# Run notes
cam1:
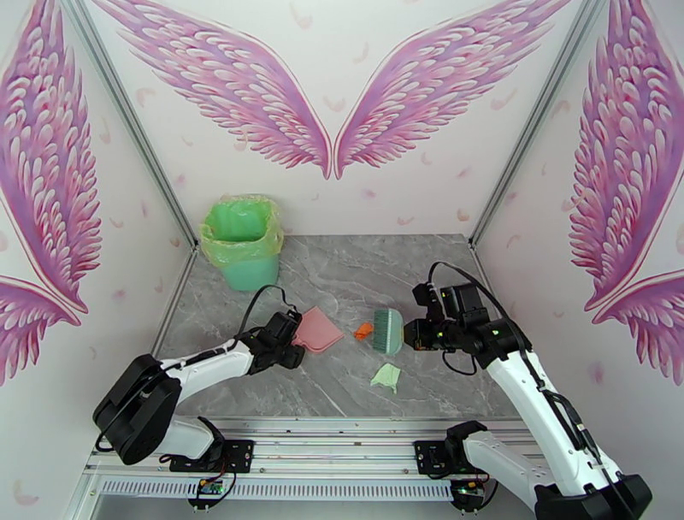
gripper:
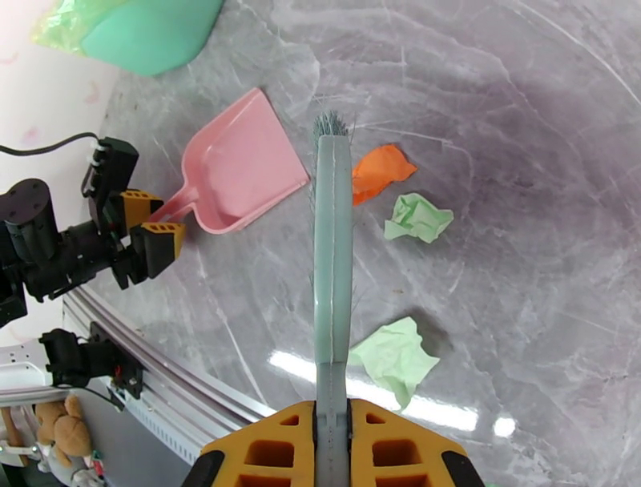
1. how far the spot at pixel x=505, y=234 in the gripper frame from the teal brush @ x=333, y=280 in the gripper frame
Straight line: 21.5 centimeters.
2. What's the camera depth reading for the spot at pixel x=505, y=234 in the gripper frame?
Roughly 24.4 centimeters.
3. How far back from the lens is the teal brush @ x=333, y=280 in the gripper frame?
Around 8.2 centimeters.
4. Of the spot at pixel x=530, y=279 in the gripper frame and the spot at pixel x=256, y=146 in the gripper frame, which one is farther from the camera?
The spot at pixel x=256, y=146 in the gripper frame.
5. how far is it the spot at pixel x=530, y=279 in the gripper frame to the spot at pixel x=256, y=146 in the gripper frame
30.4 centimeters or so.
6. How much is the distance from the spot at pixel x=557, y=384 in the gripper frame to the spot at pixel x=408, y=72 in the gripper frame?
Close to 31.4 centimeters.
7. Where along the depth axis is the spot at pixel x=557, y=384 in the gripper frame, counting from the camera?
21.0 centimeters or so.
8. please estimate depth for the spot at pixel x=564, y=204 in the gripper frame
Around 22.2 centimeters.
